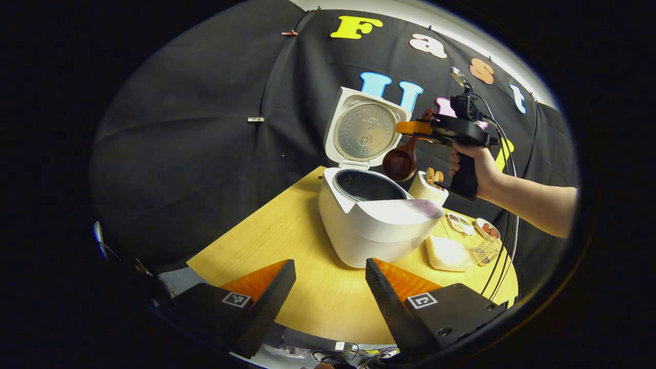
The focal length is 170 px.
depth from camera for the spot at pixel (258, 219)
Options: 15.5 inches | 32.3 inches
15.5 inches
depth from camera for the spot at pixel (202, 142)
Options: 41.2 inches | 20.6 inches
20.6 inches
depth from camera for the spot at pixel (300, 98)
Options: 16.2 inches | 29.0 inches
29.0 inches
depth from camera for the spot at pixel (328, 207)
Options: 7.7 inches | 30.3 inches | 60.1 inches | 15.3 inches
15.3 inches
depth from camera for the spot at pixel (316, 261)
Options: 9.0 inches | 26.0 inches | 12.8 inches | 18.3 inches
12.8 inches
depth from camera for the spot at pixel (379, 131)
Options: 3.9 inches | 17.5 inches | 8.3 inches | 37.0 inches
17.5 inches
